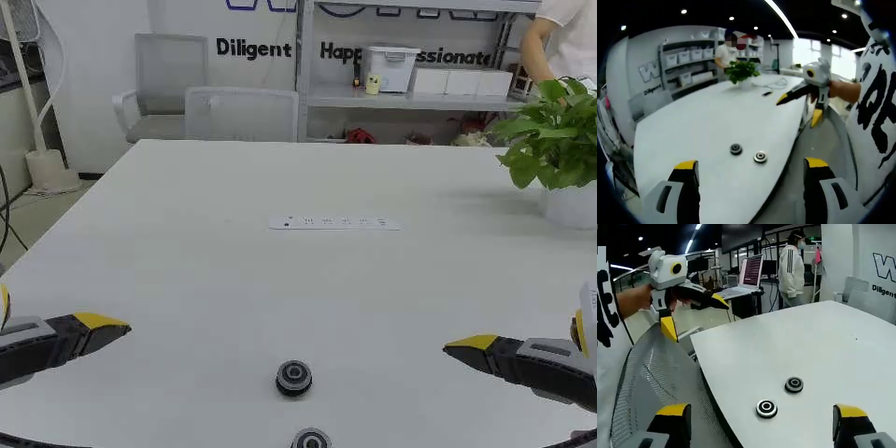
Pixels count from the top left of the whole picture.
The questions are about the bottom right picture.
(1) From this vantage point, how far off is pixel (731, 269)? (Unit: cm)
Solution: approximately 444.6 centimeters
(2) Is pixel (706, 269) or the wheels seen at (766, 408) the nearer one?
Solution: the wheels seen at (766, 408)
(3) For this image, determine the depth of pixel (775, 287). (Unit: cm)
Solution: approximately 211.6 centimeters
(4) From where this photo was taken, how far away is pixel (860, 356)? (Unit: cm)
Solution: approximately 36.1 centimeters
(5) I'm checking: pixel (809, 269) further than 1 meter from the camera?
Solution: yep
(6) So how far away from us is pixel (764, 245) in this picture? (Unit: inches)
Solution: approximately 153.1 inches
